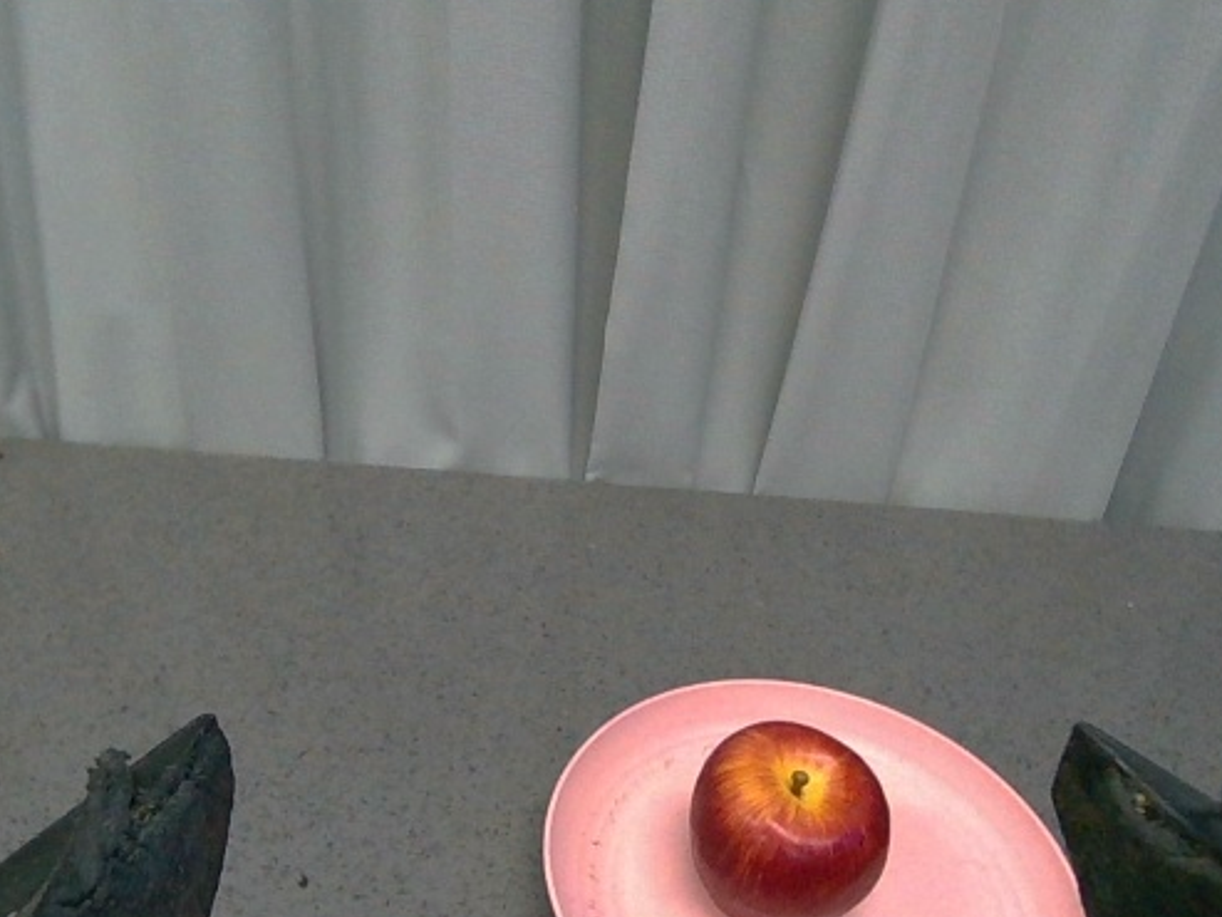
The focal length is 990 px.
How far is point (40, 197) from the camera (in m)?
0.67
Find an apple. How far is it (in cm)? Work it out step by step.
Location: (789, 824)
Edges: (727, 737), (844, 912)
Span in the image = √((844 − 727)² + (912 − 737)²) = 211 px
Actual span ≈ 8.1 cm
Distance = focal length × actual span / span in the image = 990 × 8.1 / 211 = 38.0 cm
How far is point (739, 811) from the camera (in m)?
0.39
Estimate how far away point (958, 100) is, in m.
0.59
